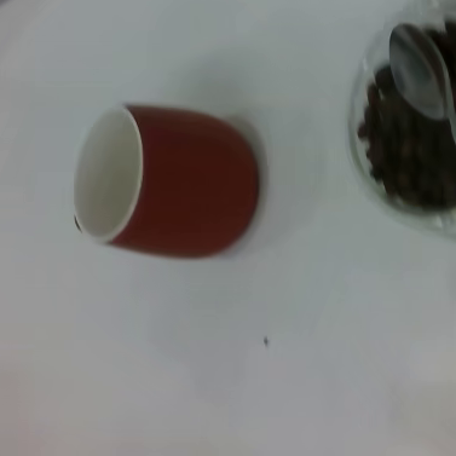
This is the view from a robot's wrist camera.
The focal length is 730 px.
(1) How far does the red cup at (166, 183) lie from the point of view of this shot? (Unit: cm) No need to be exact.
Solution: 40 cm
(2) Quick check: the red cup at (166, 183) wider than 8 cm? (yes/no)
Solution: yes
